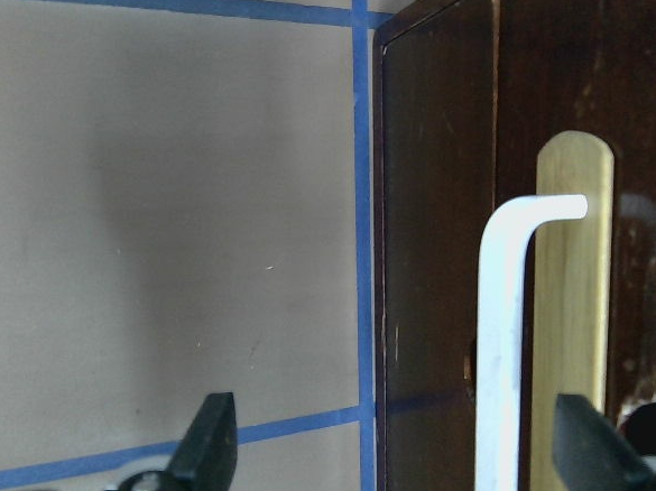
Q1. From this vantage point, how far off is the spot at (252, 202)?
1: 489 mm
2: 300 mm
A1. 2: 300 mm

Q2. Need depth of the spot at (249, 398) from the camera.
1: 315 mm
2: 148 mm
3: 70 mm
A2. 1: 315 mm

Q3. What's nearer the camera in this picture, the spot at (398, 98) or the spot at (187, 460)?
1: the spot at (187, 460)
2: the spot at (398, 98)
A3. 1: the spot at (187, 460)

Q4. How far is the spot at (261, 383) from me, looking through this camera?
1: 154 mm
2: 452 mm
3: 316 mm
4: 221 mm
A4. 3: 316 mm

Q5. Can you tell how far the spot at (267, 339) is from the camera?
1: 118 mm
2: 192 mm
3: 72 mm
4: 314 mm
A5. 4: 314 mm

